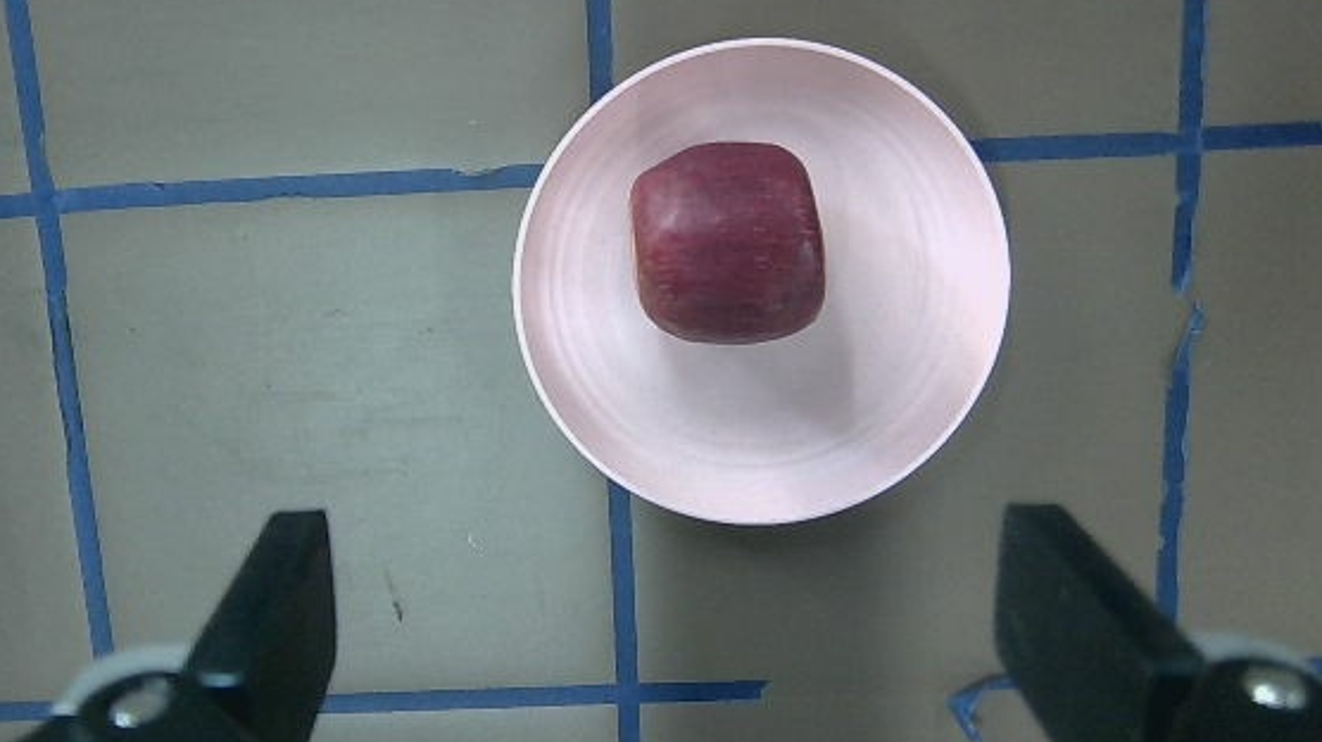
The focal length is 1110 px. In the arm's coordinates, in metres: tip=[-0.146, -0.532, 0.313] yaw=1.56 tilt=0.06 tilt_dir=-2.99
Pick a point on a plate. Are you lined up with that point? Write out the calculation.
Plate: pixel (792, 426)
Where the gripper would land: (637, 276)
Offset right in the picture ≈ 0.066 m
Offset up in the picture ≈ -0.076 m
Picture right, in the arm's axes = (cos(yaw), sin(yaw)) = (cos(1.56), sin(1.56)) = (0.011, 1.000)
Picture up, in the arm's axes = (-sin(yaw), cos(yaw)) = (-1.000, 0.011)
Move = offset right × picture right + offset up × picture up = 0.066 × (0.011, 1.000) + (-0.076) × (-1.000, 0.011) = (0.077, 0.065) m
Target = tip + move = (-0.146, -0.532) + (0.077, 0.065) = (-0.069, -0.467) m
Length of the move = √(0.077² + 0.065²) = 0.101 m
Lined up (within 0.02 m)? 0.101 ≥ 0.02, so no
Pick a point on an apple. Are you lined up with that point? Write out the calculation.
Apple: pixel (731, 265)
Where the gripper would land: (637, 276)
Offset right in the picture ≈ 0.032 m
Offset up in the picture ≈ 0.005 m
Picture right, in the arm's axes = (cos(yaw), sin(yaw)) = (cos(1.56), sin(1.56)) = (0.011, 1.000)
Picture up, in the arm's axes = (-sin(yaw), cos(yaw)) = (-1.000, 0.011)
Move = offset right × picture right + offset up × picture up = 0.032 × (0.011, 1.000) + 0.005 × (-1.000, 0.011) = (-0.005, 0.032) m
Target = tip + move = (-0.146, -0.532) + (-0.005, 0.032) = (-0.151, -0.500) m
Length of the move = √((-0.005)² + 0.032²) = 0.032 m
Lined up (within 0.02 m)? 0.032 ≥ 0.02, so no
